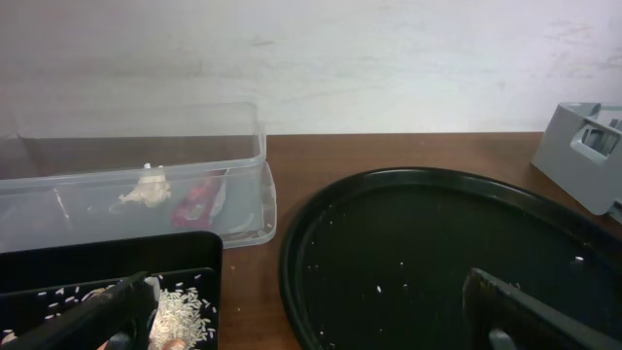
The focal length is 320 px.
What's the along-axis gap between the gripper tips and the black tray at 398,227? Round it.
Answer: roughly 24 cm
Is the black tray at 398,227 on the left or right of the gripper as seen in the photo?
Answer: right
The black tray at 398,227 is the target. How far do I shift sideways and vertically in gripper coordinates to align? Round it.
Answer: right: 10 cm, down: 15 cm
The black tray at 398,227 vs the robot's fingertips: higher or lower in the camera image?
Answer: higher
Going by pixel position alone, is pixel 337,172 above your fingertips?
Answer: yes
